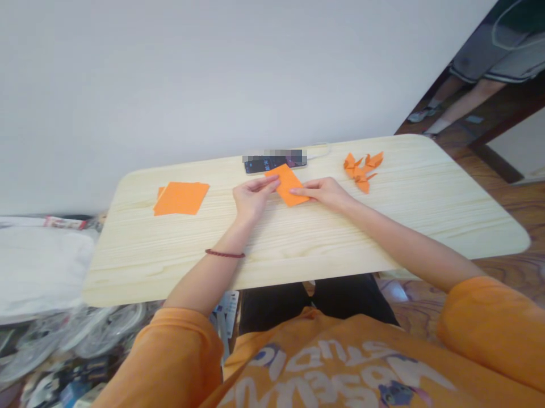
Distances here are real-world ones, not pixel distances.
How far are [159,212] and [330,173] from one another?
1.311 ft

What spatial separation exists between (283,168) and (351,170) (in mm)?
164

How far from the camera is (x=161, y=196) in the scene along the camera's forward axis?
42.3 cm

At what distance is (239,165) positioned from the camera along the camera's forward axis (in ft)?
1.465

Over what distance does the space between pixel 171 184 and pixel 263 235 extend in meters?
0.280

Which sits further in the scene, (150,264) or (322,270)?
(150,264)

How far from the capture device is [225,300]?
0.911m

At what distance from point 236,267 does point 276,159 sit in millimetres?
324

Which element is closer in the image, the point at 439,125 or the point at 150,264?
the point at 150,264

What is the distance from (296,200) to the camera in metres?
0.347

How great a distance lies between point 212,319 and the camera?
738 mm

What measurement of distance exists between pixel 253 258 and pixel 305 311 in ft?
0.768

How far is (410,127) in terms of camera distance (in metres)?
1.497

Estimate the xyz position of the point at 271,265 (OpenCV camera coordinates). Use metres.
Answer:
(-0.002, 0.141, 0.310)

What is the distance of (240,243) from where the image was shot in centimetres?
30.2

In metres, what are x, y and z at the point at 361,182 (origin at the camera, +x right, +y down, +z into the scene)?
(0.190, -0.061, 0.381)

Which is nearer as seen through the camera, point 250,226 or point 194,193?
point 250,226

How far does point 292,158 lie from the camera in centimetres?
42.3

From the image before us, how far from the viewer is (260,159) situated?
43.8cm

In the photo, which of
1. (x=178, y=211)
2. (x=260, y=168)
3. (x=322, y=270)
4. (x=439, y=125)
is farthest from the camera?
(x=439, y=125)

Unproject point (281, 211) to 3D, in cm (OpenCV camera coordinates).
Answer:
(1.8, 2.2, 36.6)

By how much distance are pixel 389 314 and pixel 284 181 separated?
0.459 metres

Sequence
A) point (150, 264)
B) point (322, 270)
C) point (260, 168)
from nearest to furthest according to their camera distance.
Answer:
1. point (322, 270)
2. point (150, 264)
3. point (260, 168)
